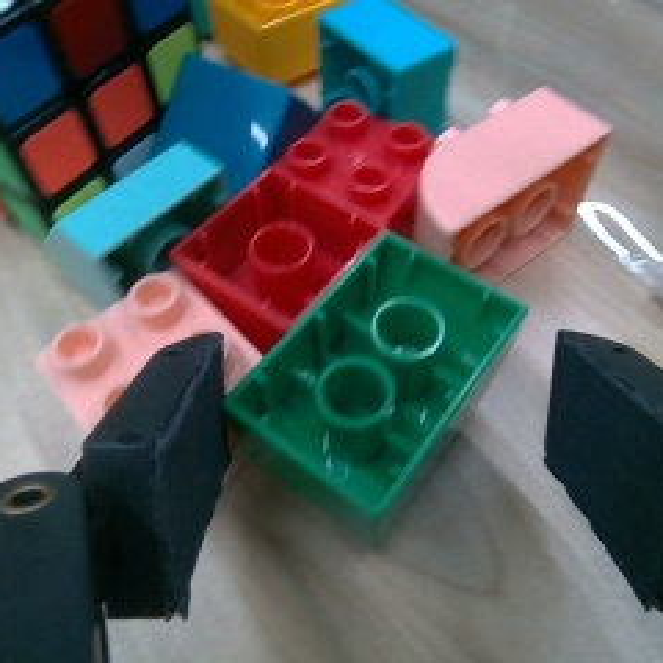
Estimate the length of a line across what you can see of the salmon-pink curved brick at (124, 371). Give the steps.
Actual size ≈ 2.6 cm
Opposite edges: (69, 407), (218, 312)
Size in pixels = √((218 - 69)² + (407 - 312)²) = 177 px
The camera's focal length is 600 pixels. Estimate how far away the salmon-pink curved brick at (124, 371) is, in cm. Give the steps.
Distance = focal length · actual size / size in pixels = 600 · 2.6 / 177 = 8.8 cm
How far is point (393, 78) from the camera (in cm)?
13.7
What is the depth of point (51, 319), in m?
0.14
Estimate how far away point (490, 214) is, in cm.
11.4
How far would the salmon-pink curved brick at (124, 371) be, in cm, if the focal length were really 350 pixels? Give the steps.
Distance = focal length · actual size / size in pixels = 350 · 2.6 / 177 = 5.1 cm
